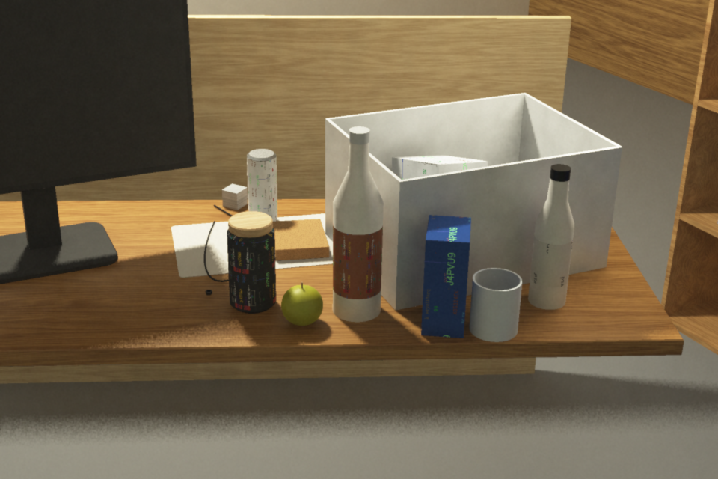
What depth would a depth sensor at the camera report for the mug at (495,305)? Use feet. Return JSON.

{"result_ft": 5.1}

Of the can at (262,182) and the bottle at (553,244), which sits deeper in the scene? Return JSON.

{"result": "can"}

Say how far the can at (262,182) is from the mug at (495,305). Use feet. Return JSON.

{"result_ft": 1.8}

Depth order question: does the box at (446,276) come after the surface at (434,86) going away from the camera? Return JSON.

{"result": false}

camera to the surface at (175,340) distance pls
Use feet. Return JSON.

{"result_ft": 5.2}

